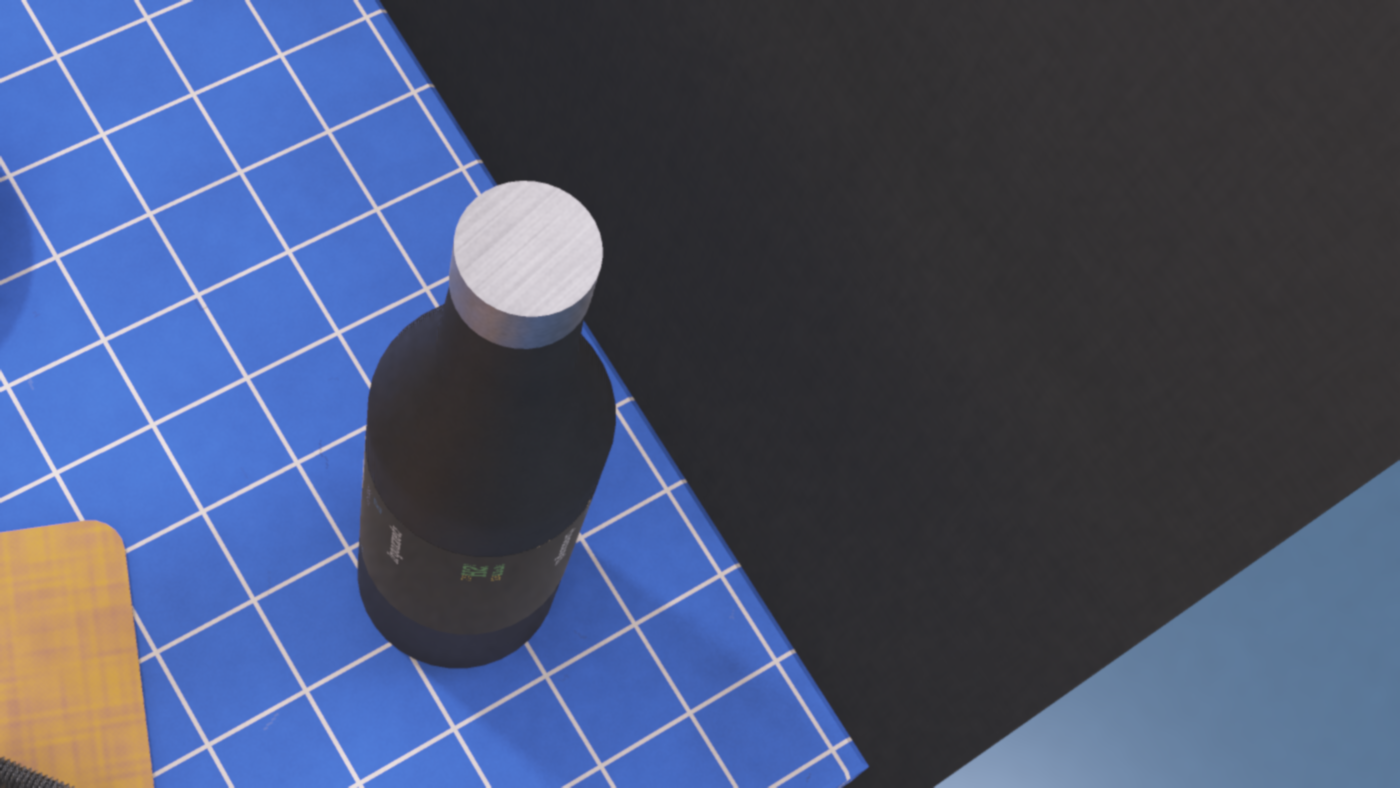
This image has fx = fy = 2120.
Query: whats closer to the camera the bottle @ column 486, row 435 or the surface at column 431, row 145
Result: The bottle @ column 486, row 435.
Query: Let me know whether the surface at column 473, row 585 is farther from the camera than 110 centimeters.
Result: No.
Query: How far away from the viewer does the surface at column 29, row 467 sit? (in centimeters)
Result: 62.9 centimeters.
